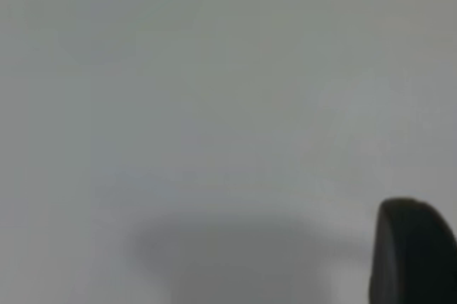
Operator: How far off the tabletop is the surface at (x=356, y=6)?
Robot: It's 0 mm up.
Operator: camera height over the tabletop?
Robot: It's 508 mm up.
